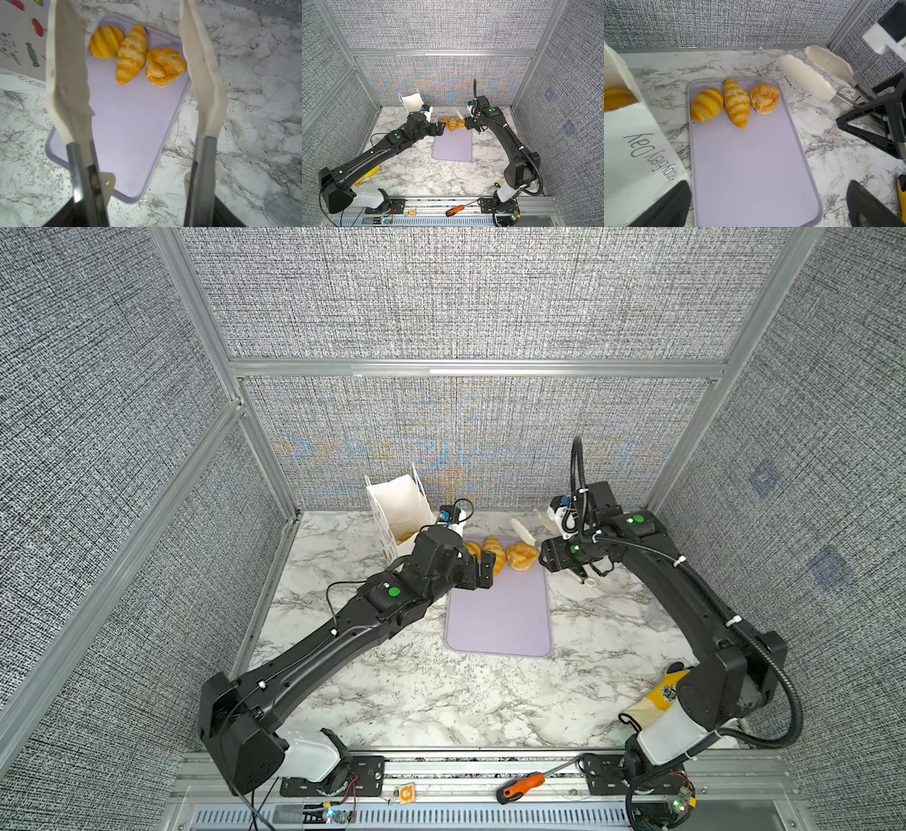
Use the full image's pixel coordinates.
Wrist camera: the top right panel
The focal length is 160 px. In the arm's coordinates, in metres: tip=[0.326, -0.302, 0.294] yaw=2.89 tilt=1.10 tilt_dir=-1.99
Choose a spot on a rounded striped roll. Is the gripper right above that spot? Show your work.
Rounded striped roll: at (707, 104)
Going straight down, the gripper lands at: (720, 210)
Offset right in the image ≈ -0.062 m
Offset up in the image ≈ 0.192 m
Image right, in the arm's axes = (cos(yaw), sin(yaw)) = (cos(2.89), sin(2.89)) = (-0.969, 0.249)
Image up, in the arm's axes = (-sin(yaw), cos(yaw)) = (-0.249, -0.969)
Move = offset right × image right + offset up × image up = -0.062 × (-0.969, 0.249) + 0.192 × (-0.249, -0.969) = (0.012, -0.201) m
Target = tip + move = (0.326, -0.302) + (0.012, -0.201) = (0.338, -0.503) m
Length of the move = √(0.012² + (-0.201)²) = 0.201 m
Lined up (within 0.02 m)? 0.201 ≥ 0.02, so no
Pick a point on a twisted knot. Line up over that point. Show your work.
Twisted knot: at (765, 101)
Going straight down, the gripper lands at: (720, 210)
Offset right in the image ≈ 0.078 m
Offset up in the image ≈ 0.223 m
Image right, in the arm's axes = (cos(yaw), sin(yaw)) = (cos(2.89), sin(2.89)) = (-0.969, 0.249)
Image up, in the arm's axes = (-sin(yaw), cos(yaw)) = (-0.249, -0.969)
Move = offset right × image right + offset up × image up = 0.078 × (-0.969, 0.249) + 0.223 × (-0.249, -0.969) = (-0.131, -0.197) m
Target = tip + move = (0.326, -0.302) + (-0.131, -0.197) = (0.195, -0.499) m
Length of the move = √((-0.131)² + (-0.197)²) = 0.237 m
Lined up before moving (within 0.02 m)? 0.237 ≥ 0.02, so no
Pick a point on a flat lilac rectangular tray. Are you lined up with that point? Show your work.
Flat lilac rectangular tray: at (754, 162)
Going straight down, the gripper lands at: (720, 210)
Offset right in the image ≈ 0.065 m
Offset up in the image ≈ 0.090 m
Image right, in the arm's axes = (cos(yaw), sin(yaw)) = (cos(2.89), sin(2.89)) = (-0.969, 0.249)
Image up, in the arm's axes = (-sin(yaw), cos(yaw)) = (-0.249, -0.969)
Move = offset right × image right + offset up × image up = 0.065 × (-0.969, 0.249) + 0.090 × (-0.249, -0.969) = (-0.085, -0.071) m
Target = tip + move = (0.326, -0.302) + (-0.085, -0.071) = (0.241, -0.373) m
Length of the move = √((-0.085)² + (-0.071)²) = 0.111 m
Lined up (within 0.02 m)? 0.111 ≥ 0.02, so no
